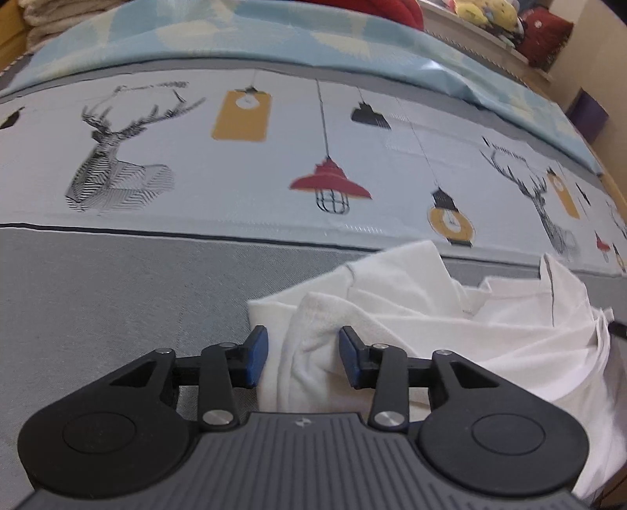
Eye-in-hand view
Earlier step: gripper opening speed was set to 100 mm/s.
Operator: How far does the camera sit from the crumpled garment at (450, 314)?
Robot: Roughly 20.0 cm
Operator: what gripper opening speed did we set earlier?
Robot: 100 mm/s
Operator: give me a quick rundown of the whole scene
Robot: A black two-finger gripper with blue tips is over a crumpled white garment on a grey surface. Behind it is a white strip printed with deer and hanging lamps, then a pale blue and cream patterned cloth. Some plush-looking yellow items and red fabric are at the top edge.
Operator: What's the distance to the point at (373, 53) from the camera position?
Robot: Roughly 46.7 cm
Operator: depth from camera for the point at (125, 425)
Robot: Roughly 5.0 cm
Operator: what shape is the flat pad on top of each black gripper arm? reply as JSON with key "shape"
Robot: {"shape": "round"}
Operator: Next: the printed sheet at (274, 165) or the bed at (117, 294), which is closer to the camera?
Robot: The bed
